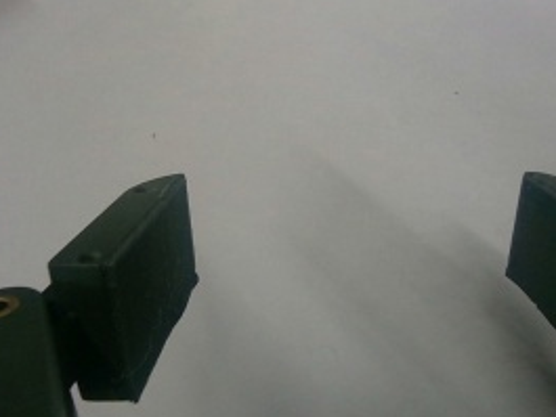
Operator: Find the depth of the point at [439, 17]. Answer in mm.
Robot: approx. 154 mm
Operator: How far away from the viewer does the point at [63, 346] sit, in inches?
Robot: approx. 2.9 in
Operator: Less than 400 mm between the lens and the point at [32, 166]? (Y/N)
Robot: Y
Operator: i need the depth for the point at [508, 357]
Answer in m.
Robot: approx. 0.105 m
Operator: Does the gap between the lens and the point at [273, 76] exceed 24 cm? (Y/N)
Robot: N
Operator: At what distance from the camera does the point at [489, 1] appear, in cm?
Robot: approx. 14.9 cm
